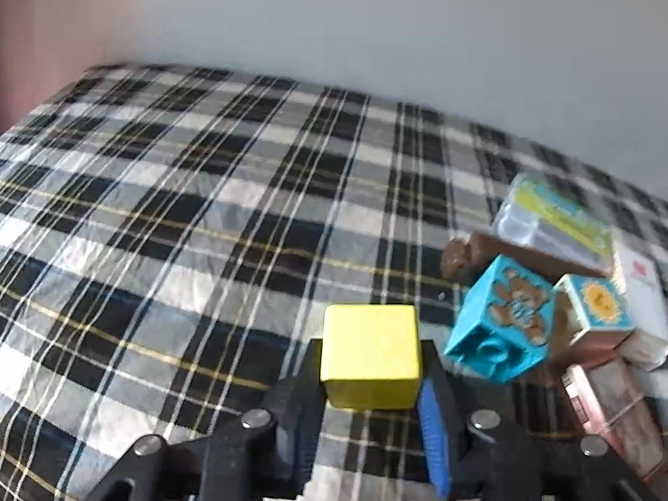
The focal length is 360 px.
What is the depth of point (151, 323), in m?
0.13
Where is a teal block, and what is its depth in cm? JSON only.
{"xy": [505, 319], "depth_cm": 12.8}
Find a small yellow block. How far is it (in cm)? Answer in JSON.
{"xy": [369, 342], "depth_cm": 10.3}
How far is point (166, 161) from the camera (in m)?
0.20
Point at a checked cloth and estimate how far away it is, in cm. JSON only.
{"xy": [142, 257], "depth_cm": 14.9}
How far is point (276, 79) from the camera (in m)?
0.31
